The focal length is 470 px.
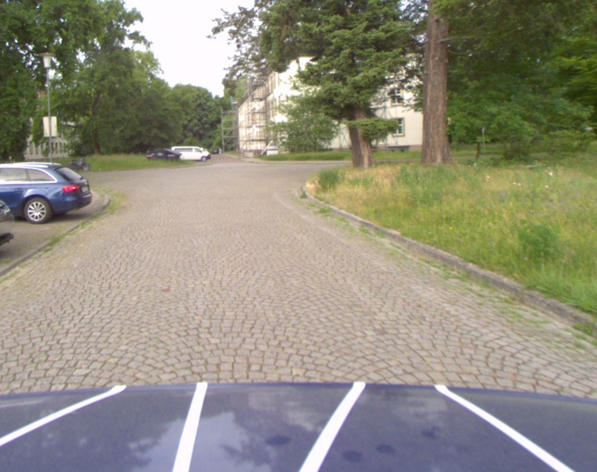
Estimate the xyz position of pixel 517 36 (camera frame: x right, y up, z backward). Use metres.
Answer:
(7.40, 7.00, -17.04)

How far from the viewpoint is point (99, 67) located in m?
55.5

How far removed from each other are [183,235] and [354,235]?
11.2 ft

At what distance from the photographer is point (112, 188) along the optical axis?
2056 centimetres

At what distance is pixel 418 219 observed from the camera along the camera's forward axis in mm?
9439

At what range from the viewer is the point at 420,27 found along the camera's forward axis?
2076 cm

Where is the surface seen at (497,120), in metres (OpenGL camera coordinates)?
(6.67, 4.07, -17.37)

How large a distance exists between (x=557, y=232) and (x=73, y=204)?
9.30 m

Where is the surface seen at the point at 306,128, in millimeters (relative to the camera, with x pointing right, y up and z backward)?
(574, 10833, -47023)

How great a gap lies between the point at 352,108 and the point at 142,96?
148ft

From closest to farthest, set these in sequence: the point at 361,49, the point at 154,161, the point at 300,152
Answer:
the point at 361,49 → the point at 154,161 → the point at 300,152

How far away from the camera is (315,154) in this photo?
4461cm

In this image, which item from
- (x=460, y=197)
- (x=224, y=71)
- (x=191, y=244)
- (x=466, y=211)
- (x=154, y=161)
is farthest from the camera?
(x=154, y=161)

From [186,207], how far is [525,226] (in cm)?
862

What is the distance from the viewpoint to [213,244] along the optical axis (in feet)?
27.2

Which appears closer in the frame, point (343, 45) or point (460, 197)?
point (460, 197)

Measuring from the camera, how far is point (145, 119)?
69719 mm

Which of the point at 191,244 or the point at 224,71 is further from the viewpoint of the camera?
the point at 224,71

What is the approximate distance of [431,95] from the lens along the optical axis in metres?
18.7

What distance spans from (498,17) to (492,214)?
31.8 ft

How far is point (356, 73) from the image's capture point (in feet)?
59.6

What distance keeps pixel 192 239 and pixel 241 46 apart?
1730cm

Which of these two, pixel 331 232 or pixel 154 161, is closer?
pixel 331 232
